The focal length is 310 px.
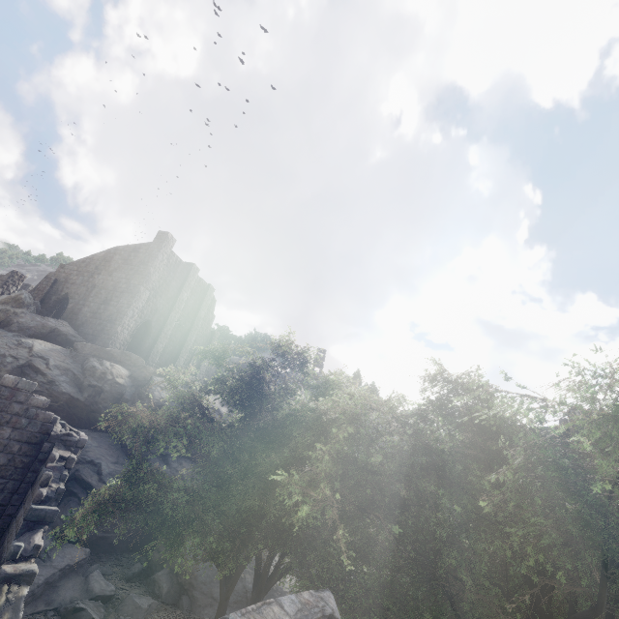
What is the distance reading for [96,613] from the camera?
11.4 meters

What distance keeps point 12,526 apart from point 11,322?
15794mm

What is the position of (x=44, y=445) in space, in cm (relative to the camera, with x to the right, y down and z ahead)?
(-1030, 529, 1205)

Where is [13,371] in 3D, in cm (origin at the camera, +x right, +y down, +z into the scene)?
(-1712, 360, 1788)

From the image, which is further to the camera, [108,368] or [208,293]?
[208,293]

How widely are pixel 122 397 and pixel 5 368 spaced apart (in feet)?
20.4

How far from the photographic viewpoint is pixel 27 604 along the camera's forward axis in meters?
10.9

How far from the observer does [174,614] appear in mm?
13289

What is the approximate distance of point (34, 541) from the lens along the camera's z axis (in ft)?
30.3

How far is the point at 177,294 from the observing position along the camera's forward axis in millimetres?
32688

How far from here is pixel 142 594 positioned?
13844mm

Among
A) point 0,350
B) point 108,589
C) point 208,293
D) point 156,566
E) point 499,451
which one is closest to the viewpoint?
point 499,451

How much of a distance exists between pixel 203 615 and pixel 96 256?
29.8 m

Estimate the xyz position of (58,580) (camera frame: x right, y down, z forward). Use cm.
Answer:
(-1001, 1082, 1234)

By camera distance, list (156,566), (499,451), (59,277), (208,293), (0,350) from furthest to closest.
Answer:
(208,293)
(59,277)
(0,350)
(156,566)
(499,451)

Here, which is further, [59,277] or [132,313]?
[59,277]

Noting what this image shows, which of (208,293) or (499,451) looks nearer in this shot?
(499,451)

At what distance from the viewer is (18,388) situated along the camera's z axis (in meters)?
12.0

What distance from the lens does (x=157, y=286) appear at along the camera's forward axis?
98.1 feet

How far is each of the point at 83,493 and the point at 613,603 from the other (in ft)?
65.6

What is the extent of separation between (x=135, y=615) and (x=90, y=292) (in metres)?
25.0

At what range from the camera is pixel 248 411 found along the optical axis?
10852 millimetres

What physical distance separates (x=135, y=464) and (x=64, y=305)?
101 ft
